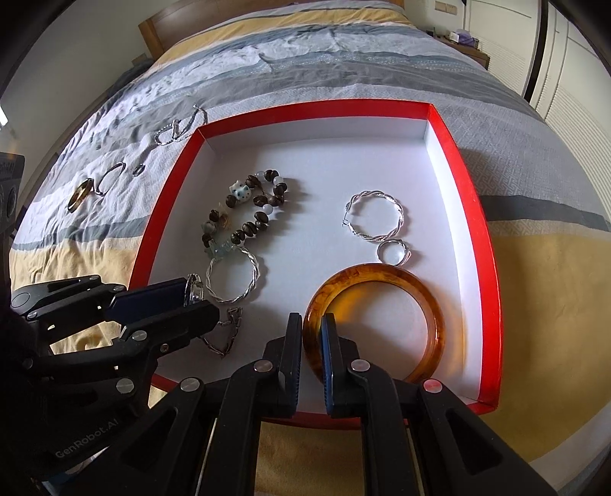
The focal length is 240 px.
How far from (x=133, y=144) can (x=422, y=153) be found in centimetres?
43.7

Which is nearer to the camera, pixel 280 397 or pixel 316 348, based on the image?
pixel 280 397

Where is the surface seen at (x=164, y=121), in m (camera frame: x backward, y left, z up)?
(-0.295, 0.254, 0.239)

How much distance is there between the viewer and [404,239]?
14.0 centimetres

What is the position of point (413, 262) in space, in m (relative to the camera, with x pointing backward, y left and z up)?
(-0.133, -0.061, -0.001)

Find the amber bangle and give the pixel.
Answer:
(431,305)

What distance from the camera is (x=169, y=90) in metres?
0.433

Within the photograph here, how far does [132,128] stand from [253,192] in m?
0.423

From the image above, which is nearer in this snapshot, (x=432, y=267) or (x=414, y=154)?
(x=432, y=267)

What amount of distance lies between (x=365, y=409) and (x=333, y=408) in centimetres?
1.1

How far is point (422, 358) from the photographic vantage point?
108 millimetres

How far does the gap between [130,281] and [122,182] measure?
22.7 centimetres

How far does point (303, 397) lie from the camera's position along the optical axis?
111 mm

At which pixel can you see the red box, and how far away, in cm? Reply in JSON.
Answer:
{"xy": [476, 213], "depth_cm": 10.2}

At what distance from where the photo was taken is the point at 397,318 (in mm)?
121

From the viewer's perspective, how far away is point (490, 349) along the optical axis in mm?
81

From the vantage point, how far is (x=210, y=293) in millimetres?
144

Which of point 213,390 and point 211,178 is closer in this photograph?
point 213,390

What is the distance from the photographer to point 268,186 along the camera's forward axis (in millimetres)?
171

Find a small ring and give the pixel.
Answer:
(394, 254)
